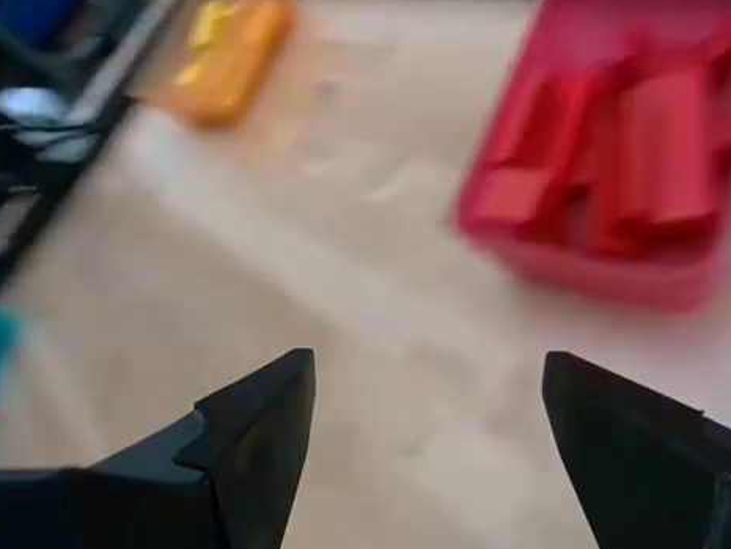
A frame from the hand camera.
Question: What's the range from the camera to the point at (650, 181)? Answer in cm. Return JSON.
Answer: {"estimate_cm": 24.4}

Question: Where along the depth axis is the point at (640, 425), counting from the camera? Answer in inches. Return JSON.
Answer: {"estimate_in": 2.8}

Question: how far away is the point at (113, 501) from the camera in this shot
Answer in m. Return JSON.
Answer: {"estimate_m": 0.040}

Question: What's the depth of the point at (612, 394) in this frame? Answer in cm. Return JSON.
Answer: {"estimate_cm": 7.9}

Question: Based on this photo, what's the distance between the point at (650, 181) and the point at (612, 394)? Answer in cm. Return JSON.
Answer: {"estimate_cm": 20.3}

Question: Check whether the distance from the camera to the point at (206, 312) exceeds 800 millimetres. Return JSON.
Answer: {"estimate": false}

